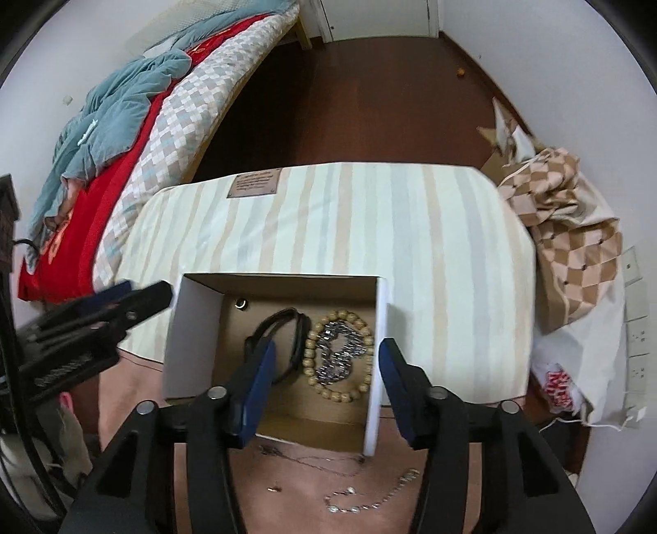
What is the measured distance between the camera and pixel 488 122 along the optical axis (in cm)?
80.8

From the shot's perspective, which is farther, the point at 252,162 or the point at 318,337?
the point at 252,162

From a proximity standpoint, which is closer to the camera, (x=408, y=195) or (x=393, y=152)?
(x=408, y=195)

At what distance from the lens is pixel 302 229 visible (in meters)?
0.273

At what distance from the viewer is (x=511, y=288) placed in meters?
0.199

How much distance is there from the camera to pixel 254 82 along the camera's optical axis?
1.296 m

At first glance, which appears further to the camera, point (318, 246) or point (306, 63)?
point (306, 63)

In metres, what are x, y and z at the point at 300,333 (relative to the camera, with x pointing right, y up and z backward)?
(-0.024, -0.049, -0.223)

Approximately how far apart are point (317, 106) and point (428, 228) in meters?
1.136

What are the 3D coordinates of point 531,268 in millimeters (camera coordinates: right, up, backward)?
(213, 11, -200)

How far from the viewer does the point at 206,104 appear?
1.582 ft

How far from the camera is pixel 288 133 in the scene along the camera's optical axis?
1000 millimetres

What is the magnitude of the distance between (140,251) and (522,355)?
53.4 cm

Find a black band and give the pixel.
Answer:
(283, 328)

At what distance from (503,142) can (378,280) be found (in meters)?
0.690

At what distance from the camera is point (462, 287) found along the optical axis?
0.703 ft

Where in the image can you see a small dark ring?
[240,304]

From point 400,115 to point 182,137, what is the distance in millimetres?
889

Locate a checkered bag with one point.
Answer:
[575,233]

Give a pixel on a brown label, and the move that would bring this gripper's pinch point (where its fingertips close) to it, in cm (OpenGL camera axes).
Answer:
(254, 185), offset (-9.7, 16.1, -18.2)

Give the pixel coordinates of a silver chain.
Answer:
[338, 355]

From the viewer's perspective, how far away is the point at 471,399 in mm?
182

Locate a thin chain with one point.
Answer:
(357, 509)
